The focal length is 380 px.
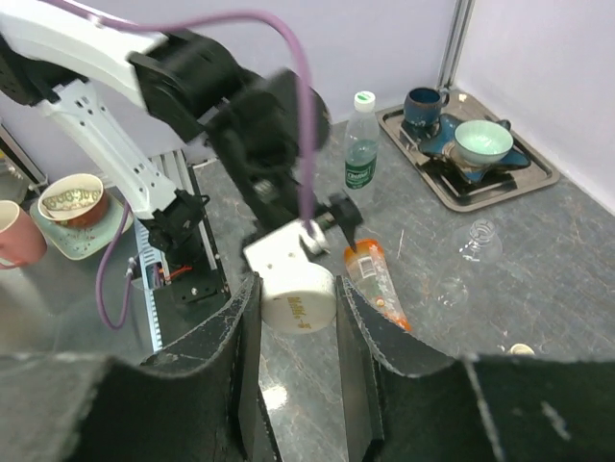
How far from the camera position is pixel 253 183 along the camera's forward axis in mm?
358

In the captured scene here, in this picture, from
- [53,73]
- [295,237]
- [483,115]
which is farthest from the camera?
[483,115]

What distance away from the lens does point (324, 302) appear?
0.438ft

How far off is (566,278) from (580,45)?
424 millimetres

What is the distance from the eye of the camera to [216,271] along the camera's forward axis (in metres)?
0.661

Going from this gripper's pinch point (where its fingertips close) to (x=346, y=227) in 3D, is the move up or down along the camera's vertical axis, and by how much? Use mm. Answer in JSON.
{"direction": "up", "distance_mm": 25}

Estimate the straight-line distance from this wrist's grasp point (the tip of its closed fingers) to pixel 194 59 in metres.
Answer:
0.255

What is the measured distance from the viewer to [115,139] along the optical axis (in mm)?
496

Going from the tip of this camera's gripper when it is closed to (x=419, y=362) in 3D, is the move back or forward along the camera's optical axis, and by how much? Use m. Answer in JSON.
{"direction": "back", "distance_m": 0.080}

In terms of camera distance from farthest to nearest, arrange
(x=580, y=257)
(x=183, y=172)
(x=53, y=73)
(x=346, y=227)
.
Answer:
(x=183, y=172), (x=580, y=257), (x=53, y=73), (x=346, y=227)

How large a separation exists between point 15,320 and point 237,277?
37.6cm

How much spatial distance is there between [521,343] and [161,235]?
1.842ft

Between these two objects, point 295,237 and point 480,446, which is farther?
point 295,237

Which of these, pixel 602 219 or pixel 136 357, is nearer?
pixel 136 357

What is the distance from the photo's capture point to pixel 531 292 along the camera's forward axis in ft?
1.980

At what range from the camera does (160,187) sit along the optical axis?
546 mm

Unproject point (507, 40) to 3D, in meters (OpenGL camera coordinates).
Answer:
(0.442, 0.417, -0.813)

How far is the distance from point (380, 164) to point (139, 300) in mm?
543

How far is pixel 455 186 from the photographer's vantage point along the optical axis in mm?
749

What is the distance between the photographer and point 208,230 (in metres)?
0.720

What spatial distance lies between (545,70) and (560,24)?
0.084 meters

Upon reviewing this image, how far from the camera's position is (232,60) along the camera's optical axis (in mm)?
341

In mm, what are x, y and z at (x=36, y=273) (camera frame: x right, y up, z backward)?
(-491, -77, -679)

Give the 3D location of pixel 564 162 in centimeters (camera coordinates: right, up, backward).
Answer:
(53.8, 14.5, -77.3)

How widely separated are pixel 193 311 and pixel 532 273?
56.8 cm

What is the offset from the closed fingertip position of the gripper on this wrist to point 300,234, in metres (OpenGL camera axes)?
(-0.003, 0.019, -0.166)

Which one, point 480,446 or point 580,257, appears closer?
point 480,446
